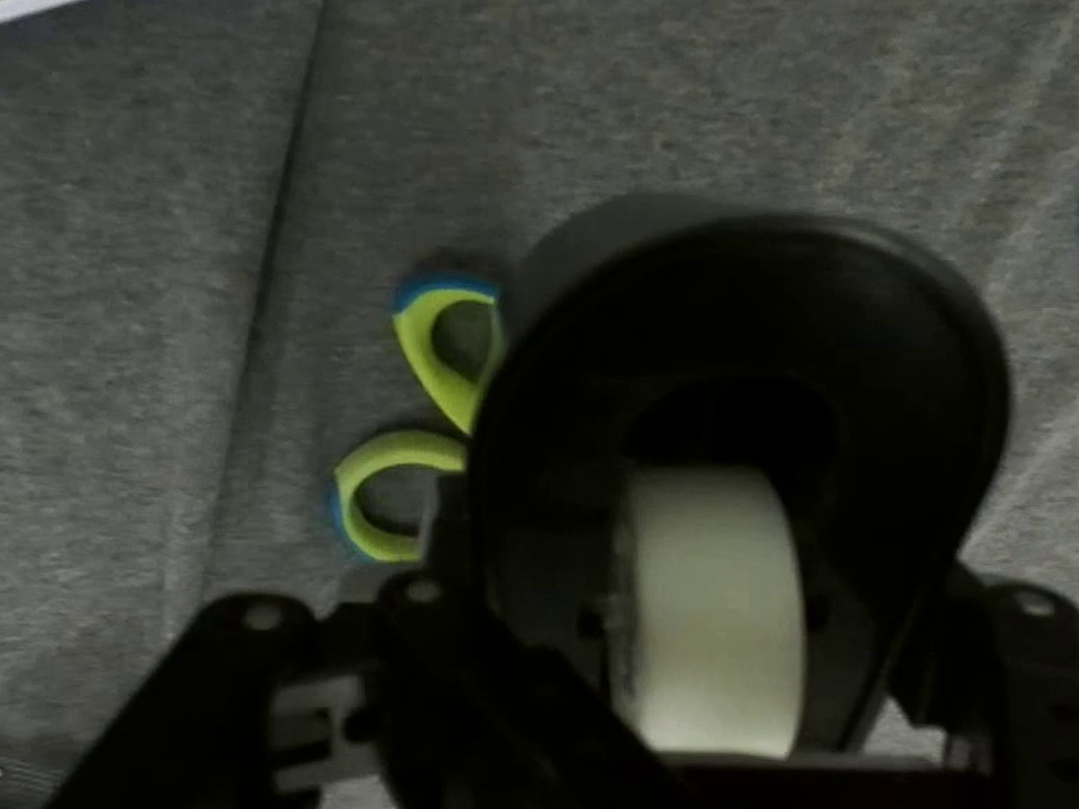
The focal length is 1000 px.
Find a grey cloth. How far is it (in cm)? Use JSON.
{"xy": [0, 384], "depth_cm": 24.9}
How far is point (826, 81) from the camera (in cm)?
25.0
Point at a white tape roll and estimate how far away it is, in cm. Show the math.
Location: (709, 602)
Opposite edges: (623, 612), (803, 612)
Size in pixels = 803 - 623 = 180 px
Actual size ≈ 2.2 cm
Depth = focal length × actual size / size in pixels = 1000 × 2.2 / 180 = 12.2 cm
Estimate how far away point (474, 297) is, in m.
0.248
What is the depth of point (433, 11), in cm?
22.7
